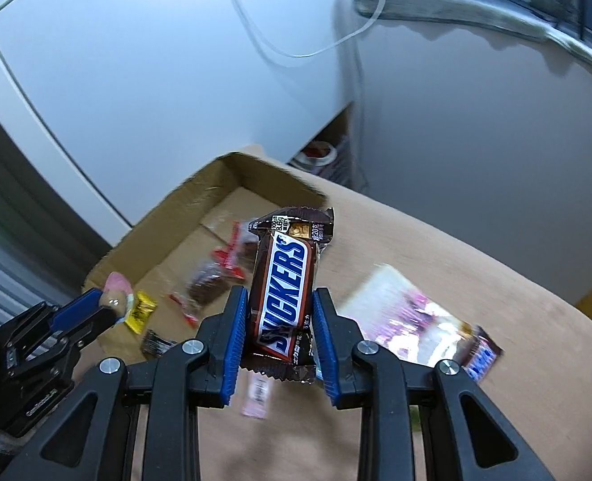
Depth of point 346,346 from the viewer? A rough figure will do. about 3 in
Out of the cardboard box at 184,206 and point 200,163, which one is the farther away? point 200,163
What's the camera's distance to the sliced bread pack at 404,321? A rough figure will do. about 8 in
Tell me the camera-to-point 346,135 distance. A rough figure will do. about 31 in
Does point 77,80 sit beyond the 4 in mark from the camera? yes
